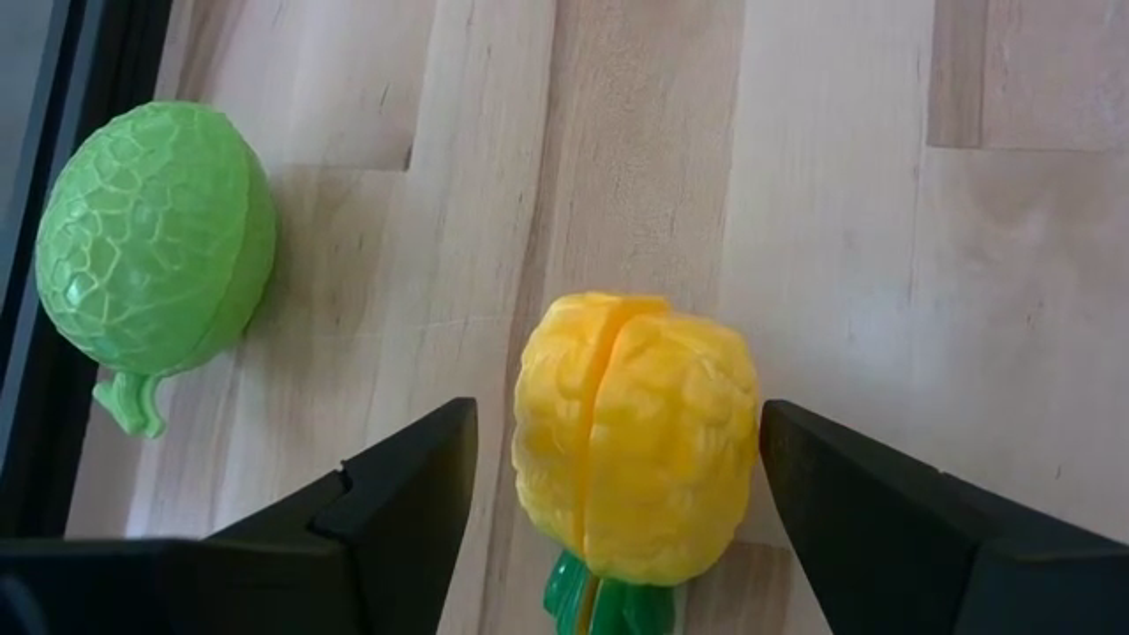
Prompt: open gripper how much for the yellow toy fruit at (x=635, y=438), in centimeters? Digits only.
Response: 4.6

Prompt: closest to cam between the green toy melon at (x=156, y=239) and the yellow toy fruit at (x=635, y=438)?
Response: yellow toy fruit

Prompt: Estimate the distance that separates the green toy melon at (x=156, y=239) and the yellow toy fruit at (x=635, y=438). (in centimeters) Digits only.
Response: 11.5

